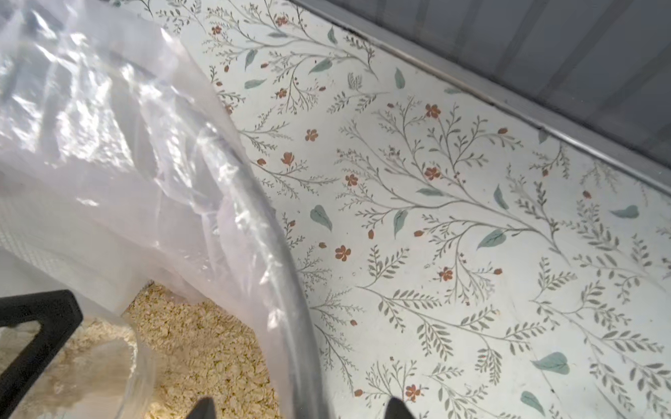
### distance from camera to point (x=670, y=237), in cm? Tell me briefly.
The depth of point (x=670, y=237) is 37.0 cm.

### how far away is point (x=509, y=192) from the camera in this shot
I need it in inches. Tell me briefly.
The z-distance from the camera to point (x=509, y=192) is 15.4 in.

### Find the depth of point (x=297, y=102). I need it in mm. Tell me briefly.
In camera coordinates, point (x=297, y=102) has a depth of 436 mm.

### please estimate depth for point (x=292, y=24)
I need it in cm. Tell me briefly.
From the viewpoint of this photo, point (x=292, y=24) is 47.5 cm away.

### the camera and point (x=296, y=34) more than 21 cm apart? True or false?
True.

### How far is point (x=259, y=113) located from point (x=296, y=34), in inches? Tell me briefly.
The distance from point (x=259, y=113) to point (x=296, y=34) is 4.8 in.

